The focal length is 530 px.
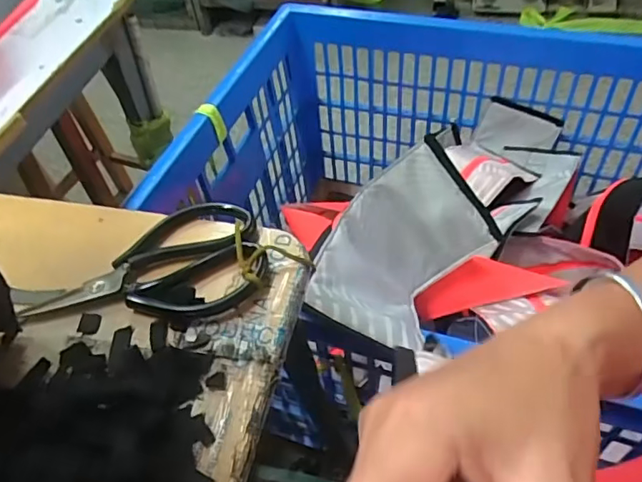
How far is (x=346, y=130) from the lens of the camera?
44.24 inches

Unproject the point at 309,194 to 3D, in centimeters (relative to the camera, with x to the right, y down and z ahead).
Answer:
(-2.7, -10.5, 120.1)

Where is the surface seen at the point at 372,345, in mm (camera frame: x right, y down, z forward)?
(45, 90, 461)

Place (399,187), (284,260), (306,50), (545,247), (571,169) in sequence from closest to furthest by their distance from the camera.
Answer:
1. (284,260)
2. (399,187)
3. (545,247)
4. (571,169)
5. (306,50)

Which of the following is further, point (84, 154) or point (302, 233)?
point (84, 154)

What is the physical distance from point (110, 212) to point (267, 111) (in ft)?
1.898

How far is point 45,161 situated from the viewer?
5.005 feet

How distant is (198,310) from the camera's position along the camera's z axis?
0.361 m

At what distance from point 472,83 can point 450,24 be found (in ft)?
0.369

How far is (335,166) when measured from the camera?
1289 millimetres

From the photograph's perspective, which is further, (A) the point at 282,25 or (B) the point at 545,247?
(A) the point at 282,25

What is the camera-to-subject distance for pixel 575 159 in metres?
0.921

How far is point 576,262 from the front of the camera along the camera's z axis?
786 millimetres

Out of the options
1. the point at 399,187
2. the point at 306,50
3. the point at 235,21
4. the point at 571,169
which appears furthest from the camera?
the point at 235,21

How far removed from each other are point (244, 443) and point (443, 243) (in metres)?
0.335

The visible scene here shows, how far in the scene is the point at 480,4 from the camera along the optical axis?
1.961 m

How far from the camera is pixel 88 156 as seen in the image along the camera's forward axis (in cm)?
107.0

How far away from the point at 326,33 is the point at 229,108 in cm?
22.3

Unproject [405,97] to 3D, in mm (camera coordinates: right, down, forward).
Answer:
(160, -273, 1018)

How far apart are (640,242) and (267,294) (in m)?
0.777

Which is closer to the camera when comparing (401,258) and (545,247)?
(401,258)

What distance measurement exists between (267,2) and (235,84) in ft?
3.523

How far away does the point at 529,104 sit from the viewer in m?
0.943
